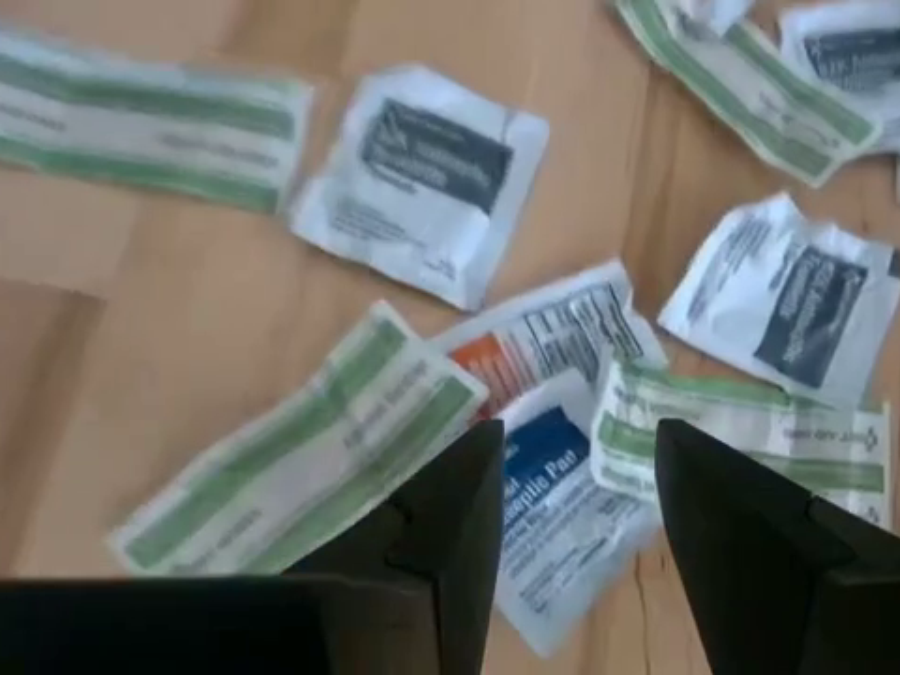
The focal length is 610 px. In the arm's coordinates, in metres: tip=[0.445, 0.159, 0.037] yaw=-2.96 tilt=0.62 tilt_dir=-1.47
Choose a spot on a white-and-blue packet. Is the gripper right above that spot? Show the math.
White-and-blue packet: at (548, 492)
Where the gripper would land: (567, 452)
Offset right in the image ≈ -0.004 m
Offset up in the image ≈ -0.008 m
Image right, in the arm's axes = (cos(yaw), sin(yaw)) = (cos(-2.96), sin(-2.96)) = (-0.984, -0.181)
Image up, in the arm's axes = (-sin(yaw), cos(yaw)) = (0.181, -0.984)
Move = offset right × image right + offset up × image up = -0.004 × (-0.984, -0.181) + (-0.008) × (0.181, -0.984) = (0.002, 0.009) m
New position = tip + move = (0.445, 0.159) + (0.002, 0.009) = (0.447, 0.168) m
Length of the move = √(0.002² + 0.009²) = 0.009 m
Lined up (within 0.02 m)? 0.009 < 0.02, so yes
